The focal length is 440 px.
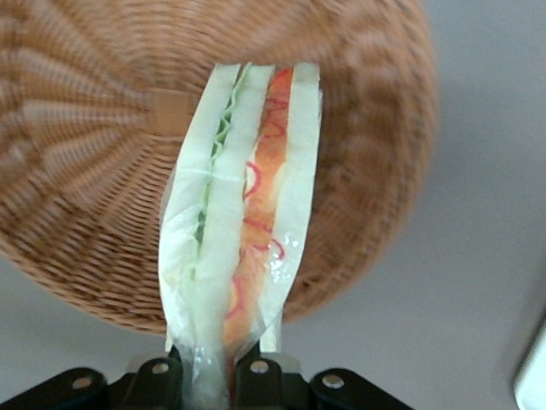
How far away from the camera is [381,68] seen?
23.1cm

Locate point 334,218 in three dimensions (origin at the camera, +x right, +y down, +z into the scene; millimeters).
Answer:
(38, 8, 280)

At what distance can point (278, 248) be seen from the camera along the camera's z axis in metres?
0.134

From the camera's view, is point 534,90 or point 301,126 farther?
point 534,90

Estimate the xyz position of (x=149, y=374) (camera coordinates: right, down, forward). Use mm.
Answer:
(-32, 44, 114)

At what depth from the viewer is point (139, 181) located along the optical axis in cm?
30.2

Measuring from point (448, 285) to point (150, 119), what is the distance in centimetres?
24.2

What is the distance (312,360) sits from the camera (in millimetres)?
369

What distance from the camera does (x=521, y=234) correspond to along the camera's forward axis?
30.7 centimetres

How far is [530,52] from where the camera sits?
25.8cm

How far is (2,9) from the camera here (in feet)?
0.818

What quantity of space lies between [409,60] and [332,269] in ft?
0.417

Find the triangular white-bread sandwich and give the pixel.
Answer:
[244,212]

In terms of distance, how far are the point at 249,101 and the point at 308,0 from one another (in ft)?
0.390

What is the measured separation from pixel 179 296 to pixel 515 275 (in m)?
0.278

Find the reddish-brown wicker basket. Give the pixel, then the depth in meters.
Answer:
(61,130), 0.292 meters

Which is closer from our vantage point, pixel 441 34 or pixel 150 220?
pixel 441 34

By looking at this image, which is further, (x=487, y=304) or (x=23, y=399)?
(x=487, y=304)

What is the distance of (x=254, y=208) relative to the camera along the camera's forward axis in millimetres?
138
